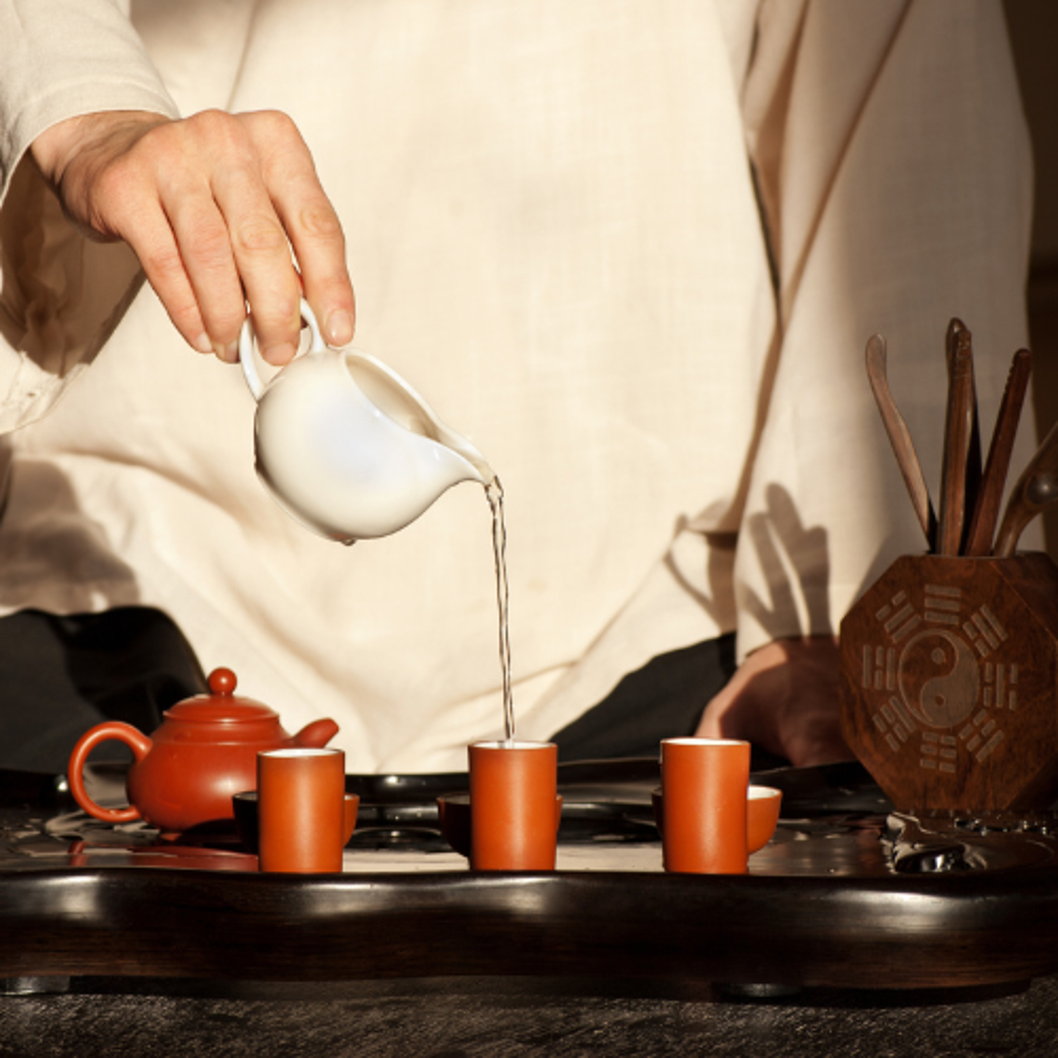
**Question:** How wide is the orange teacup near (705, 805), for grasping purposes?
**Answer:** 3.5 centimeters.

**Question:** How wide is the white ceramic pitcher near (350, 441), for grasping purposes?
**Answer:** 7.8 centimeters.

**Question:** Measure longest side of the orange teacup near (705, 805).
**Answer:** 5.7 centimeters.

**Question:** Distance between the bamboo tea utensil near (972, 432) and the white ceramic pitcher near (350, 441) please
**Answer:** 33.8 centimeters.

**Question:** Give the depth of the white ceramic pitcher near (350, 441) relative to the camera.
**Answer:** 92.7 centimeters.

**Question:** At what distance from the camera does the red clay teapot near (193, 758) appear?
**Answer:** 102.5 centimeters.

